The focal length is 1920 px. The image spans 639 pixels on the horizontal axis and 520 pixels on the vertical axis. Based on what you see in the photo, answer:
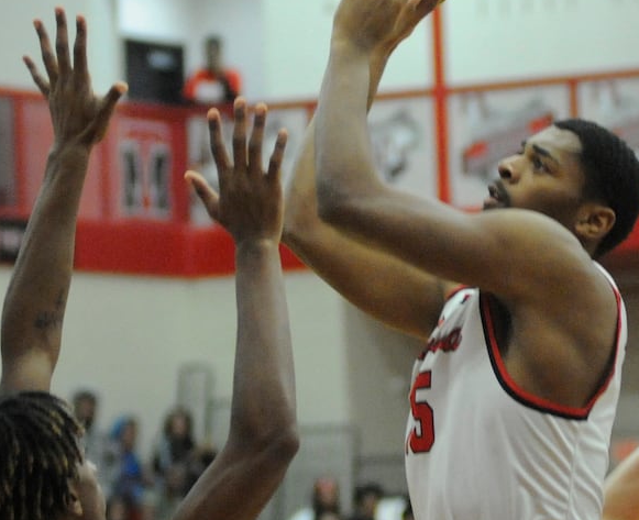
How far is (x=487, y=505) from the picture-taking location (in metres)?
3.54

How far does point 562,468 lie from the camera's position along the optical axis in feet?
11.7

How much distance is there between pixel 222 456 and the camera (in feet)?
9.14

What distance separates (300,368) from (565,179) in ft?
48.9

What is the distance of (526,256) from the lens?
11.4 ft

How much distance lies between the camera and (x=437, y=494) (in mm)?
3603

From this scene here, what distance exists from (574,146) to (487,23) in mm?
16007

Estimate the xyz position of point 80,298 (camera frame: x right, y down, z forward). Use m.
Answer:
(-2.26, 0.36, 18.17)

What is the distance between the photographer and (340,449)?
17975 mm

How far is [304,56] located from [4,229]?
4.30 meters

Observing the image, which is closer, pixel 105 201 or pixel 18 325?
pixel 18 325

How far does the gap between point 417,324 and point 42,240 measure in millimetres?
864

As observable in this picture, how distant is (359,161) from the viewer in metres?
3.47

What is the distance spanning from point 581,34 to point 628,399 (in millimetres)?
3703

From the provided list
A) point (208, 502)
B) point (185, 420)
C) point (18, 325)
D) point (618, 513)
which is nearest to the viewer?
point (208, 502)

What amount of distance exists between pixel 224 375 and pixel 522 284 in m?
15.4

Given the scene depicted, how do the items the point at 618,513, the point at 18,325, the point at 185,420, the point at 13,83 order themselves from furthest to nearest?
1. the point at 13,83
2. the point at 185,420
3. the point at 618,513
4. the point at 18,325

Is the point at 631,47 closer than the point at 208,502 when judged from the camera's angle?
No

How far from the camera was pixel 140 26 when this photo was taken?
21810 mm

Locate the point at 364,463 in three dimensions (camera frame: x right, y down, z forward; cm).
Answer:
(42, 191, 1802)

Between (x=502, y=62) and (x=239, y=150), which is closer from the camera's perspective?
(x=239, y=150)

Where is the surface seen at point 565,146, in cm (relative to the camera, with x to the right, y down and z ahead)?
(48, -22, 376)

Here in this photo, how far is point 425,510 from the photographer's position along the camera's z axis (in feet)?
12.0
